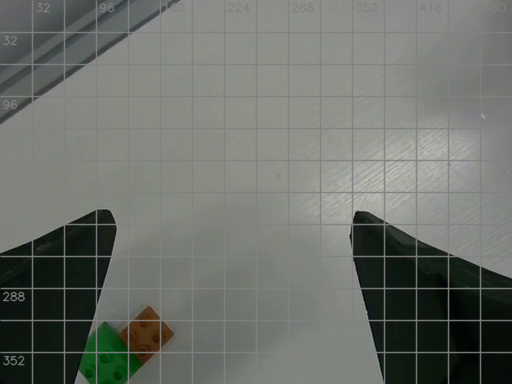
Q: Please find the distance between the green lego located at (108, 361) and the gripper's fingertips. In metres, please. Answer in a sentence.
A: It measures 0.219 meters.
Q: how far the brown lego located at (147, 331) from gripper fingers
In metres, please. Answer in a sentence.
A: It measures 0.218 meters.
